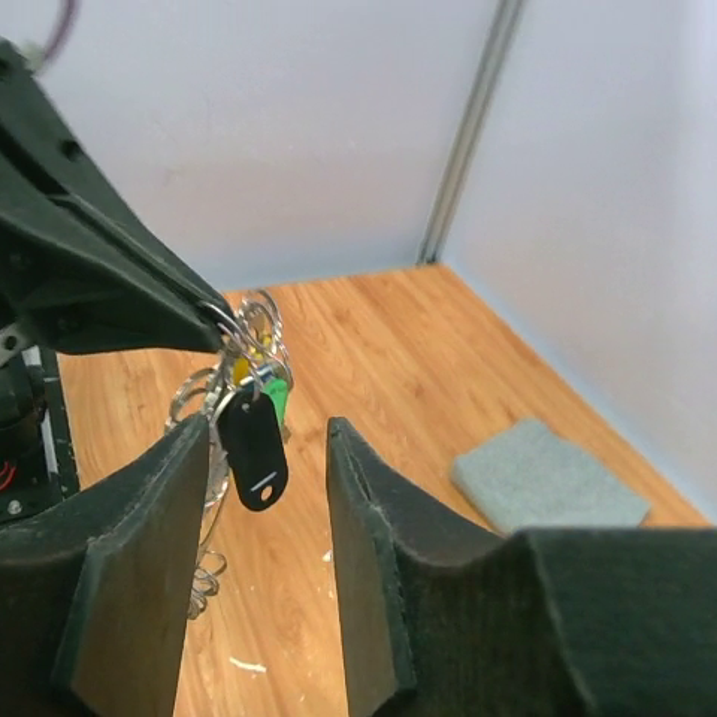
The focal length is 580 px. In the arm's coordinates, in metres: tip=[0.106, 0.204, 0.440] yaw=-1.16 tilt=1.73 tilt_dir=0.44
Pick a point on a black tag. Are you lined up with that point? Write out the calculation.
Black tag: pixel (247, 424)
Going straight down, the gripper lands: below the picture
Offset right in the picture ≈ -0.004 m
Offset up in the picture ≈ 0.034 m
Picture right, in the arm's axes = (cos(yaw), sin(yaw)) = (cos(-1.16), sin(-1.16)) = (0.399, -0.917)
Picture up, in the arm's axes = (-sin(yaw), cos(yaw)) = (0.917, 0.399)
Move = offset right × picture right + offset up × picture up = -0.004 × (0.399, -0.917) + 0.034 × (0.917, 0.399) = (0.030, 0.017) m
Target = tip + move = (0.106, 0.204) + (0.030, 0.017) = (0.136, 0.221) m
Length of the move = √(0.030² + 0.017²) = 0.034 m
Lined up (within 0.02 m)? 0.034 ≥ 0.02, so no
